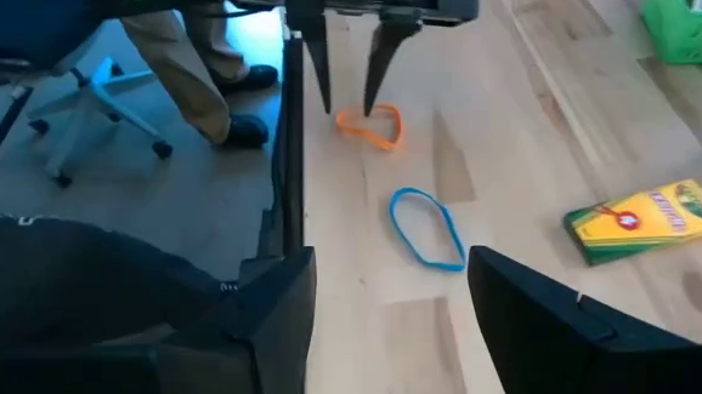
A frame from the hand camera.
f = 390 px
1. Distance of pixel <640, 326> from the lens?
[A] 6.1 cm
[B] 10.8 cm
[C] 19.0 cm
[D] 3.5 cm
A
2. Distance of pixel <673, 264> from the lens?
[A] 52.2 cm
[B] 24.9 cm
B
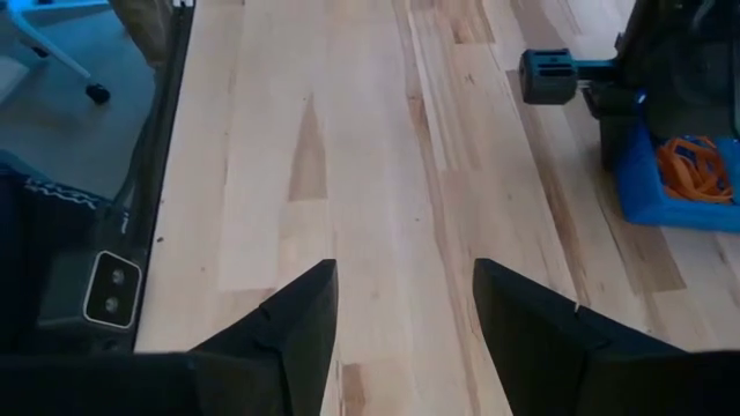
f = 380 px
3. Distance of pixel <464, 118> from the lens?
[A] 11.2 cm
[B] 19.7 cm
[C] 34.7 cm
C
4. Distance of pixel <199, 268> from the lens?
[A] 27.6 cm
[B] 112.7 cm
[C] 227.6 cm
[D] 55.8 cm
A
